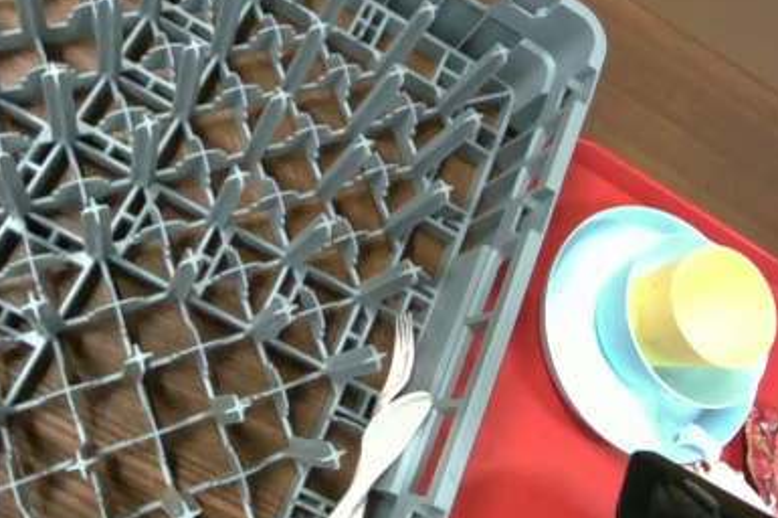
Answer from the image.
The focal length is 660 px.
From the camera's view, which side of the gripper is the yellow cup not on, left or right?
left
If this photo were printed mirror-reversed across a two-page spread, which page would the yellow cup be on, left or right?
left
